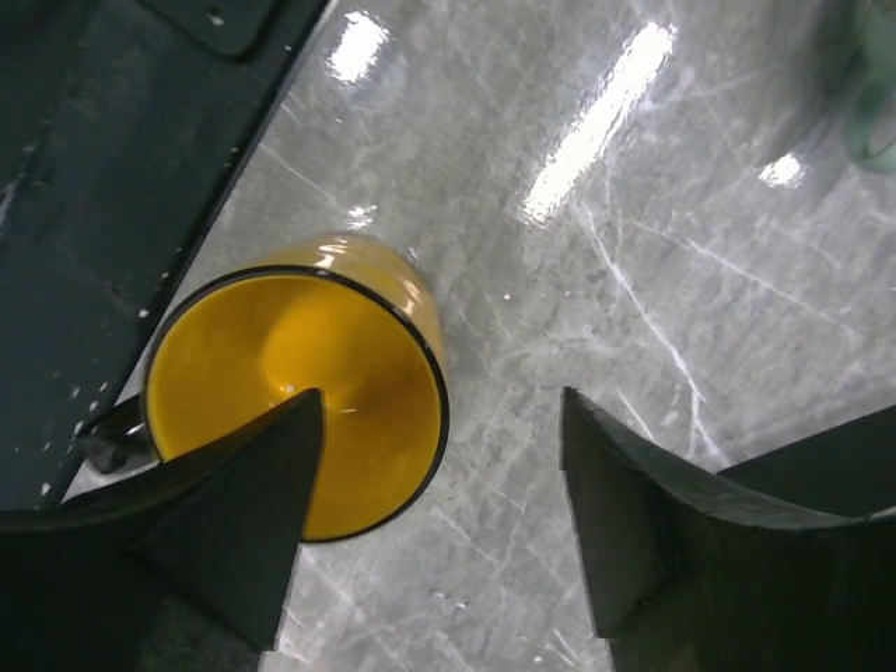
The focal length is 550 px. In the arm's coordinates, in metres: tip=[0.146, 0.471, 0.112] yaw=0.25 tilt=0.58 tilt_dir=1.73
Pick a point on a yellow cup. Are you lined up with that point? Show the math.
Yellow cup: pixel (333, 315)
Going straight down, the gripper lands at: (438, 390)
Error right in the image: about -0.042 m
Error up in the image: about 0.000 m
Image right, in the arm's axes = (cos(yaw), sin(yaw)) = (cos(0.25), sin(0.25)) = (0.969, 0.247)
Image up, in the arm's axes = (-sin(yaw), cos(yaw)) = (-0.247, 0.969)
Move = error right * image right + error up * image up = -0.042 * (0.969, 0.247) + 0.000 * (-0.247, 0.969) = (-0.041, -0.010) m
New position = tip + move = (0.146, 0.471) + (-0.041, -0.010) = (0.105, 0.461) m
Distance to move = sqrt((-0.041)^2 + (-0.010)^2) = 0.042 m
Lined up (within 0.02 m)? 0.042 >= 0.02, so no
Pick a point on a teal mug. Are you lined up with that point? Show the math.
Teal mug: pixel (870, 101)
Going straight down, the gripper lands at: (438, 390)
Error right in the image: about 0.175 m
Error up in the image: about 0.086 m
Image right, in the arm's axes = (cos(yaw), sin(yaw)) = (cos(0.25), sin(0.25)) = (0.969, 0.247)
Image up, in the arm's axes = (-sin(yaw), cos(yaw)) = (-0.247, 0.969)
Move = error right * image right + error up * image up = 0.175 * (0.969, 0.247) + 0.086 * (-0.247, 0.969) = (0.148, 0.127) m
New position = tip + move = (0.146, 0.471) + (0.148, 0.127) = (0.294, 0.598) m
Distance to move = sqrt(0.148^2 + 0.127^2) = 0.195 m
Lined up (within 0.02 m)? 0.195 >= 0.02, so no
